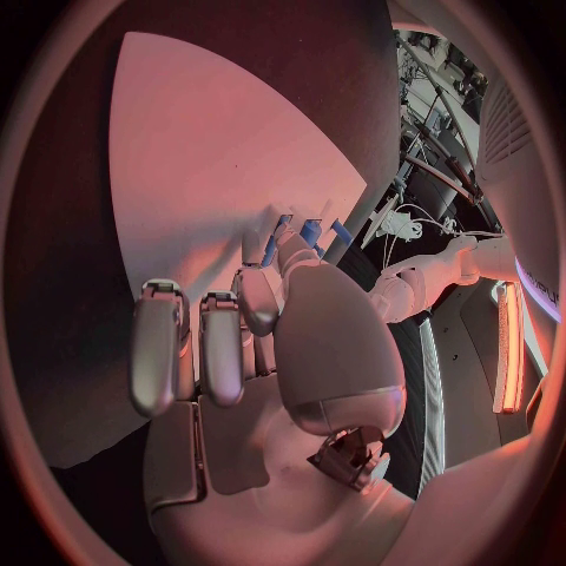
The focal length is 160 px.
What is the Euclidean distance between the point at (164,269) and the point at (318,123) (cm)?
14.5cm
Need depth of the point at (164,269) from the camera. Measure in cm.
8.7cm
Give the depth of the point at (247,191) relative to the camera. Measure in cm.
10.1cm
What is the distance between the camera and the point at (333,196) (cm)?
20.5cm
